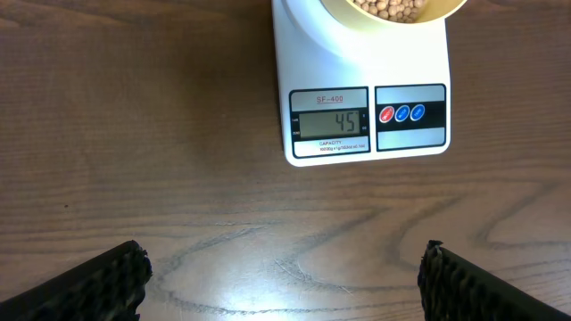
fingertips to the display under 9 inches? Write 1 for yes and 0 for no. Answer: 1
distance left right from fingers to the white scale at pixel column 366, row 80? Measure in inches. Tell me briefly. Answer: Around 2.6 inches right.
Along the approach direction, how far must the gripper still advance to reach the white scale? Measure in inches. Tell me briefly. Answer: Approximately 6.9 inches.
